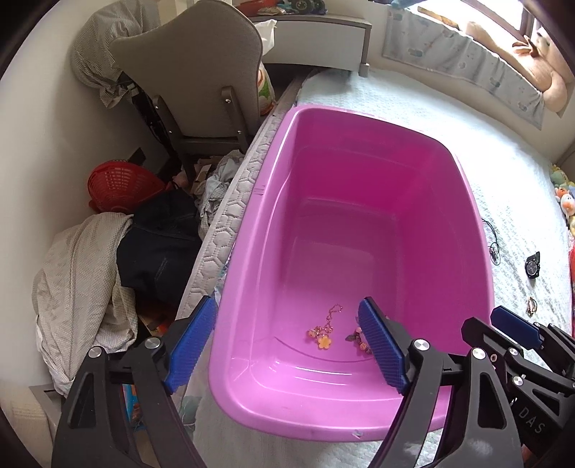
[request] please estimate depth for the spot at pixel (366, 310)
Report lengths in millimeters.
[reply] 101 millimeters
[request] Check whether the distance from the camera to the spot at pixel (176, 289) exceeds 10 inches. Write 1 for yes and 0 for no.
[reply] 1
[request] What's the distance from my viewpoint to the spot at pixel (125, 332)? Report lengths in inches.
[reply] 18.9 inches
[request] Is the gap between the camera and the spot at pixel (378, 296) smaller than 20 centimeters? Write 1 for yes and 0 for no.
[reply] 0
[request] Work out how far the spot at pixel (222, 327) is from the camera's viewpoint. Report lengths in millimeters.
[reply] 138 millimeters
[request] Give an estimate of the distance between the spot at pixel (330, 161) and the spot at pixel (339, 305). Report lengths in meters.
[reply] 0.224 meters
